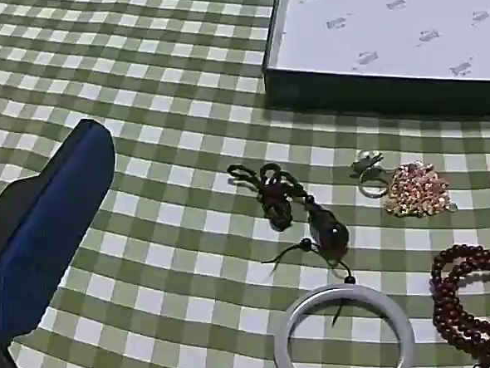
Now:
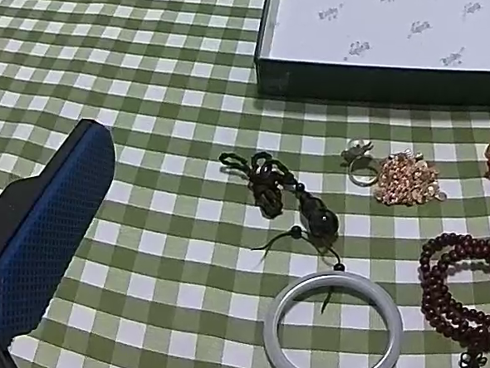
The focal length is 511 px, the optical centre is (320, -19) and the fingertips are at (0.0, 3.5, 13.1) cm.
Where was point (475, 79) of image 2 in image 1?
[485, 88]
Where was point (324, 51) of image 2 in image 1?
[332, 61]
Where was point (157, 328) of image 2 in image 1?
[165, 342]
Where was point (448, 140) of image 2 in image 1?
[459, 151]
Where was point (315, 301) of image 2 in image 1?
[326, 314]
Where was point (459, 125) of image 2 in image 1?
[469, 135]
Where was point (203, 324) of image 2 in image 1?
[212, 338]
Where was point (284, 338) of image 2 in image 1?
[294, 352]
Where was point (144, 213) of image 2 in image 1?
[151, 225]
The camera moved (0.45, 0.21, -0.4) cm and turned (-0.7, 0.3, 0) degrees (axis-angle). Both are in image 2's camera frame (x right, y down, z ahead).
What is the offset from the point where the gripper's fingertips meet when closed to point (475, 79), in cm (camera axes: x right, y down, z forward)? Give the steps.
Same point in image 1: (485, 88)
Lens distortion: too large to triangulate
Estimated depth: about 33.0 cm
Right of the camera: about 10.5 cm
Down from the camera: about 6.6 cm
From the fingertips = (right, down, depth) - fingertips = (10.5, 6.6, 33.0) - (0.0, 3.5, 13.1) = (10.5, 3.1, 19.9) cm
Between the fingers? no
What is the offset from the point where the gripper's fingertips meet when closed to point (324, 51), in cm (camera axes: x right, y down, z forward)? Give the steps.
Same point in image 1: (332, 61)
Lens distortion: small
Corrected for the turn = (332, 61) rotated by (0.7, -0.3, 0) degrees = (329, 55)
Parallax in x = 329 - 324 = 5 px, too small to triangulate
Estimated depth: about 38.9 cm
Right of the camera = (x - centre x) * depth / focal length = (324 - 320) * 38.9 / 511 = 0.3 cm
Down from the camera = (y - centre y) * depth / focal length = (51 - (-19)) * 38.9 / 511 = 5.3 cm
From the fingertips = (right, down, depth) - fingertips = (0.3, 5.3, 38.9) - (0.0, 3.5, 13.1) = (0.3, 1.8, 25.8) cm
Between the fingers? no
